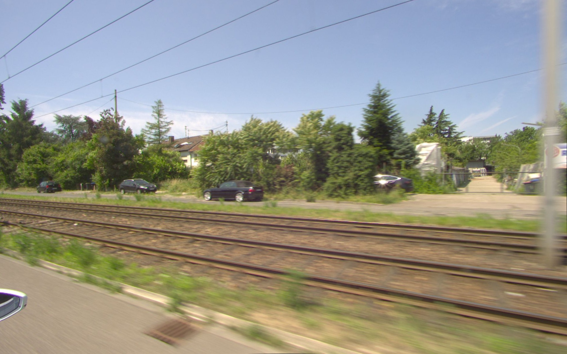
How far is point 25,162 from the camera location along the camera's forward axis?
45.9 meters

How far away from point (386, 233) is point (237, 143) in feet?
56.5

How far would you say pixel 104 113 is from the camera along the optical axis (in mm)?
44482

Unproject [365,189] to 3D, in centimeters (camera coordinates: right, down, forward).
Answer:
(491, 42, 1741)

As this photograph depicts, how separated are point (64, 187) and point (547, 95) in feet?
155

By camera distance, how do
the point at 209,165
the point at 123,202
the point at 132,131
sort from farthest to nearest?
the point at 132,131 → the point at 209,165 → the point at 123,202

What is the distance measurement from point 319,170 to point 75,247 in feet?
49.7

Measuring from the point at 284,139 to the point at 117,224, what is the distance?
42.3 ft

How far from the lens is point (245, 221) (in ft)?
34.3

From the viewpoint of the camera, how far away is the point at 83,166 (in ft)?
127

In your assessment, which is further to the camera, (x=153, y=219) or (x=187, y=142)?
(x=187, y=142)

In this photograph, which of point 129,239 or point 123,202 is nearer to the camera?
point 129,239

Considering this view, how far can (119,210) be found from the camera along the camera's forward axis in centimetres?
1452

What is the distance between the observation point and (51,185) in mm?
36137

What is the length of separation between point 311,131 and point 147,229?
12.2 m

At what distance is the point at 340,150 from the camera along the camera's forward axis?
18.4 meters

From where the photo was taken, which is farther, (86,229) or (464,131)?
(464,131)

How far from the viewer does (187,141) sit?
64.9 m

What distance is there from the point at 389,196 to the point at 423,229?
30.1ft

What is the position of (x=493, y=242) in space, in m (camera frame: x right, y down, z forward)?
(4.31, 1.20, 5.96)

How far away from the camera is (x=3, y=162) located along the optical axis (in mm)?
48475

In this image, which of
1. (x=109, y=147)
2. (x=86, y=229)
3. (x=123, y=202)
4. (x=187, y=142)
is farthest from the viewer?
(x=187, y=142)

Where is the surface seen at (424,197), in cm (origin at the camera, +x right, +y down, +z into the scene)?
(882, 93, 1818)
